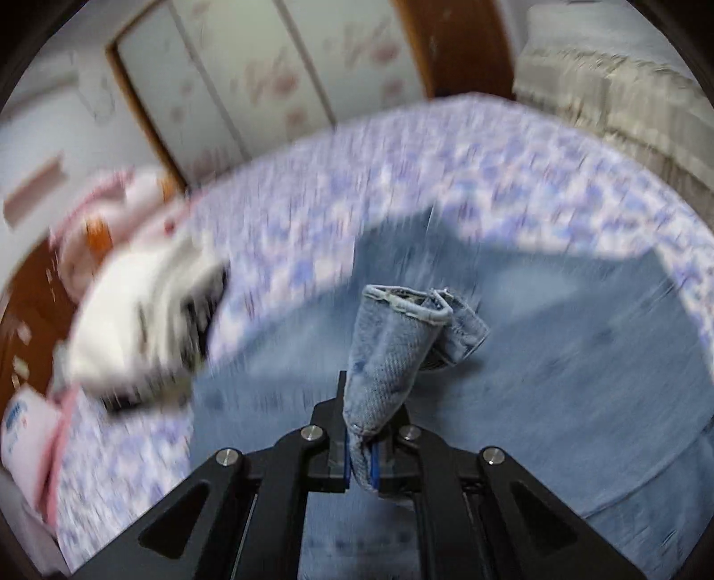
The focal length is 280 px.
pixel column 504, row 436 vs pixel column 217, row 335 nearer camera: Pixel column 504, row 436
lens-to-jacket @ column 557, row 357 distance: 19.5 cm
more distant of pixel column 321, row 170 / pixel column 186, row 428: Pixel column 321, row 170
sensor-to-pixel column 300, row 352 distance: 29.2 cm
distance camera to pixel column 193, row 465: 22.9 cm
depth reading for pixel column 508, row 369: 20.8 cm
